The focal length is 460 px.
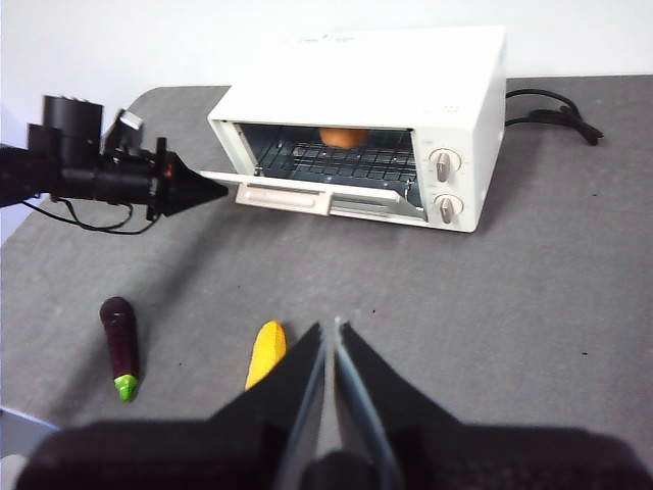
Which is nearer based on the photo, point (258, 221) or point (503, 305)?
point (503, 305)

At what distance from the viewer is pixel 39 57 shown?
1199 millimetres

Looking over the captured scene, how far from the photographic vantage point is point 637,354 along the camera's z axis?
1.655ft

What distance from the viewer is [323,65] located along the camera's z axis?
0.644 metres

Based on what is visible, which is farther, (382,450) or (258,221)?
(258,221)

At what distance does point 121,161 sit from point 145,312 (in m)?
0.260

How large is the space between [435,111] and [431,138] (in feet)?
0.098

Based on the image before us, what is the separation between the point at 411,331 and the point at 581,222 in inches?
10.99

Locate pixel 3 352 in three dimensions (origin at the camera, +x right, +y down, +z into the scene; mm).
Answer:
(-522, 172, 725)

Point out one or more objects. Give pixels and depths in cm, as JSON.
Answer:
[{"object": "corn", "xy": [266, 352], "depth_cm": 57.1}, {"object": "purple eggplant", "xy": [119, 346], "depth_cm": 63.9}]

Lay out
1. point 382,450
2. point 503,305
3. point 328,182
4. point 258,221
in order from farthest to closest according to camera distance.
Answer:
point 258,221
point 328,182
point 503,305
point 382,450

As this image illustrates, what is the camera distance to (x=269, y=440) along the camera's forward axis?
2.34 inches

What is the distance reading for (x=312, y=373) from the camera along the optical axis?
9.7 cm

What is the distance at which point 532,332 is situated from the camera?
0.547 meters

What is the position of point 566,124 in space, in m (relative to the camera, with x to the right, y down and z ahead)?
(0.366, -0.189, 0.730)

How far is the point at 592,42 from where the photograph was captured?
2.519 feet

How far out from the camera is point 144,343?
2.209 feet

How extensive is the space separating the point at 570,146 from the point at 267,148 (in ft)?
1.548
